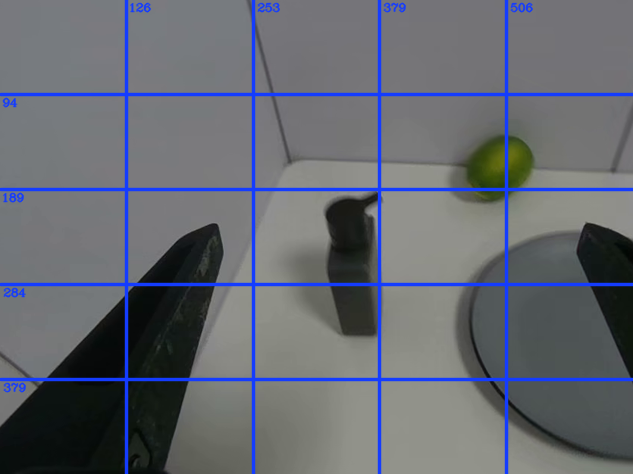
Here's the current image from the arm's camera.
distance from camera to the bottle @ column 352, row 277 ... 37.9cm
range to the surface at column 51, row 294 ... 33.1cm
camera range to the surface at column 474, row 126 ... 55.3cm
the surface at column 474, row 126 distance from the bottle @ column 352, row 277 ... 28.2cm
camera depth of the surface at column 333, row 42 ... 53.0cm
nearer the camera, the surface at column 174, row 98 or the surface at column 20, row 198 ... the surface at column 20, row 198
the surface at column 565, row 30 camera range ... 45.2cm
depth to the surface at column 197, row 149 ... 46.1cm
